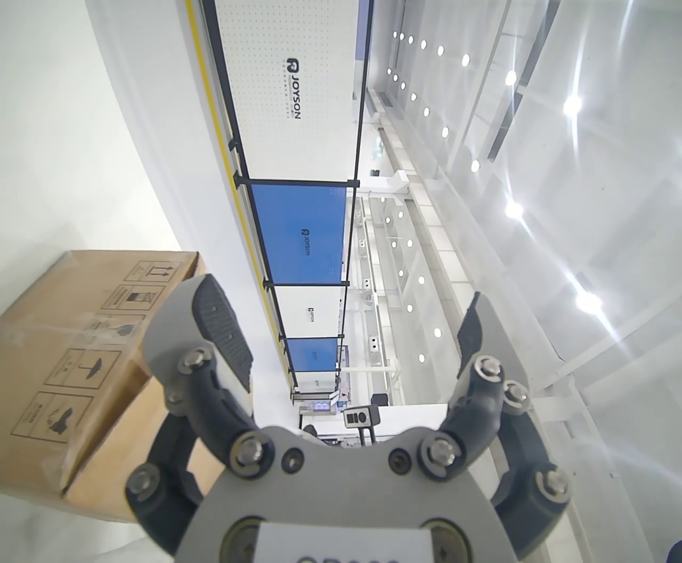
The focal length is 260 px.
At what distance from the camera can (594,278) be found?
593.3 centimetres

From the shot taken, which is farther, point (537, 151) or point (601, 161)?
point (537, 151)

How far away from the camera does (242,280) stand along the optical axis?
102.27 inches

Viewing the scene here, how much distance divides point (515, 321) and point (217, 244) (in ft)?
28.725

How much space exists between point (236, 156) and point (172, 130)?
98.2 cm

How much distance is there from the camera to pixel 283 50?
166.9 cm

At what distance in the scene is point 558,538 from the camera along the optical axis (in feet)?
16.749

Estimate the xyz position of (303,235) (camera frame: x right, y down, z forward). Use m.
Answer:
(-0.494, -0.513, 2.866)

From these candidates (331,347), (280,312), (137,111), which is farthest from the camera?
(331,347)

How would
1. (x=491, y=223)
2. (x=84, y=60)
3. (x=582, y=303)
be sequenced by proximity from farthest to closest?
(x=491, y=223)
(x=582, y=303)
(x=84, y=60)

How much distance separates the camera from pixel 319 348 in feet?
15.379

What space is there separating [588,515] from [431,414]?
4.330m

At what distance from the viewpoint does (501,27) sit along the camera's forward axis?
22.222 ft

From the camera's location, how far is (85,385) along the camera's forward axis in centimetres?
17.2

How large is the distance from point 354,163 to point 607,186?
22.749ft

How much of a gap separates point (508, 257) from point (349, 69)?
27.897 ft

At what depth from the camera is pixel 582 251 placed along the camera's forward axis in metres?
6.190

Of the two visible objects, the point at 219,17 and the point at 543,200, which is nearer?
the point at 219,17

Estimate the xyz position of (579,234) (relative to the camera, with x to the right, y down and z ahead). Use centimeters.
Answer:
(594.6, -119.4, 624.8)

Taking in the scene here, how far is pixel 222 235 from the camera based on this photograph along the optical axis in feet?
6.800

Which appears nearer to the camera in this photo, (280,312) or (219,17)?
(219,17)

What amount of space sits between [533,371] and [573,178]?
5410 millimetres

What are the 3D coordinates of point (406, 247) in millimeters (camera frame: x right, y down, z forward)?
(2719, -1580, 11783)
